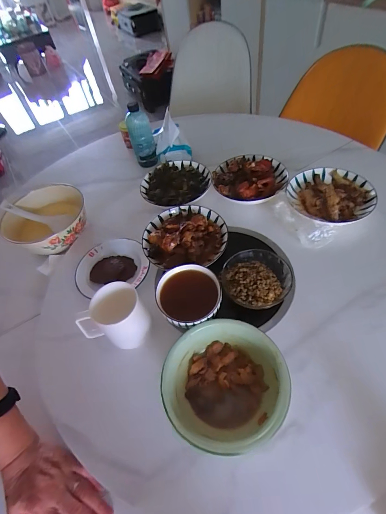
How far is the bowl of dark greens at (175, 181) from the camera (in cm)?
72.0
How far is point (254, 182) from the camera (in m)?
0.667
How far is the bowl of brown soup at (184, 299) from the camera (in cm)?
50.1
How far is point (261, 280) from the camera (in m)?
0.492
